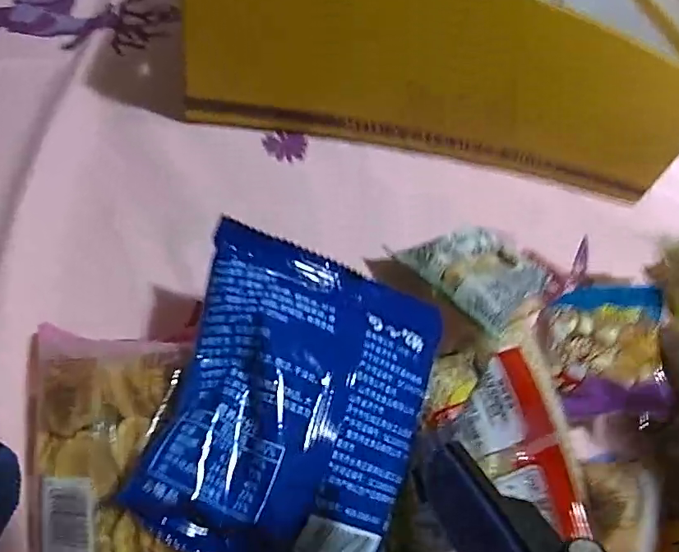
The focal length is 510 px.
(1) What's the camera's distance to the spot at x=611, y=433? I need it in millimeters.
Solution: About 237 millimeters.
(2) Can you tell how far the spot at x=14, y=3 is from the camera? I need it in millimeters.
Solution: Roughly 314 millimeters.
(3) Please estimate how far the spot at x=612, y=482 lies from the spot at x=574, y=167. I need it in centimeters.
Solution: 19.9 centimeters
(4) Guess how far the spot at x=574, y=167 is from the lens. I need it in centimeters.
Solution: About 30.7 centimeters.
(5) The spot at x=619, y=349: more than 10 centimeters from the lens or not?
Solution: Yes
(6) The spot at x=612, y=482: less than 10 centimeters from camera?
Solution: No
